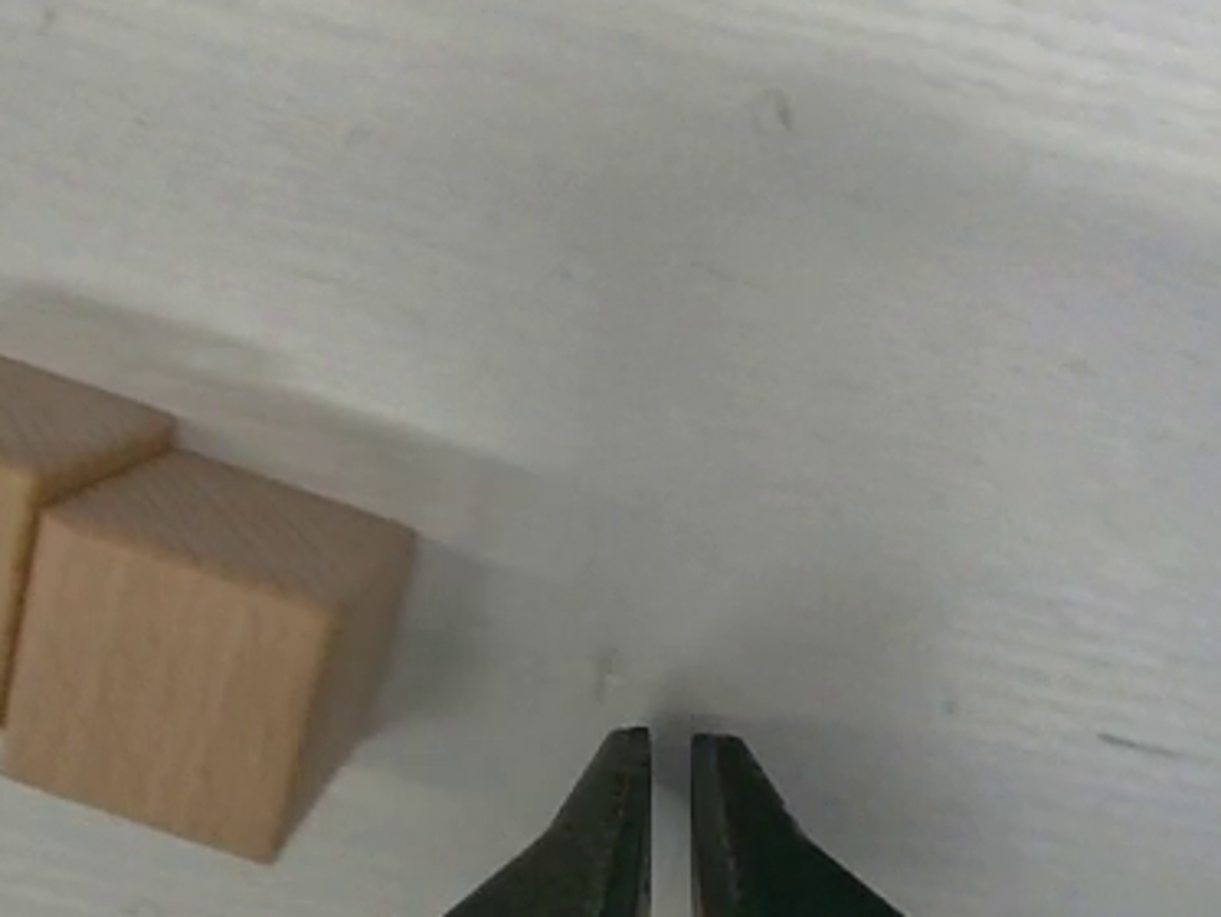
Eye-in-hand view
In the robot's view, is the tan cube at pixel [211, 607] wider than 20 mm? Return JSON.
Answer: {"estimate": true}
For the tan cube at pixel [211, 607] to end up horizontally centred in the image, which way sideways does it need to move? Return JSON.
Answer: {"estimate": "right"}
